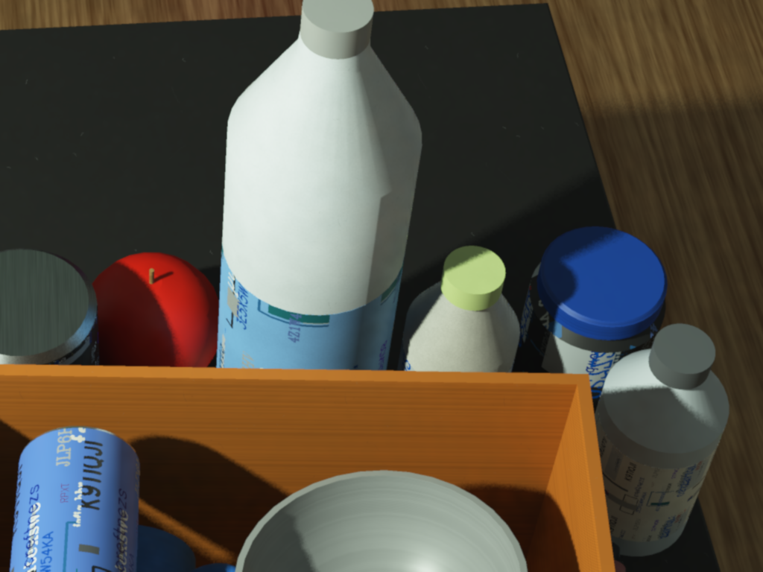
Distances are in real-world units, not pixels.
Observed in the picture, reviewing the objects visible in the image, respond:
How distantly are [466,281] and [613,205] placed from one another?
3.726 ft

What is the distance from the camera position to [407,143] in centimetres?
88.0

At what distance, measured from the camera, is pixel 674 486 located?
0.992 meters

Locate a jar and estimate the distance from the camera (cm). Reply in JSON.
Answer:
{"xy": [591, 305], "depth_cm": 100.3}

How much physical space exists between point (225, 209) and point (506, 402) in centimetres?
15.8

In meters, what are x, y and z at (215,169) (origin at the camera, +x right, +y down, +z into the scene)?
(-0.099, -0.070, 1.183)

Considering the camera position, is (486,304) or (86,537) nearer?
(86,537)

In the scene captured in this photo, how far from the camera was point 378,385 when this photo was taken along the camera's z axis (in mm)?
891

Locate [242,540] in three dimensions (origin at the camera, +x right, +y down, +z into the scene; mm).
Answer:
(-70, 127, 992)

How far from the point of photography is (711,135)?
84.38 inches

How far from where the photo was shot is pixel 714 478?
6.128 feet

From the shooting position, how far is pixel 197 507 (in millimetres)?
966

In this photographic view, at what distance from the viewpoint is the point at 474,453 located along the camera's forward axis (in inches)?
36.98

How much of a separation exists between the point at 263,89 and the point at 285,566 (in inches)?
8.35

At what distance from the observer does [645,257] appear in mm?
1027

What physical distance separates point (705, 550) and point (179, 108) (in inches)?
16.45

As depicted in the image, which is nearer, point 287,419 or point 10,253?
point 287,419

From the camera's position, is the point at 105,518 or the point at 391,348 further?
the point at 391,348
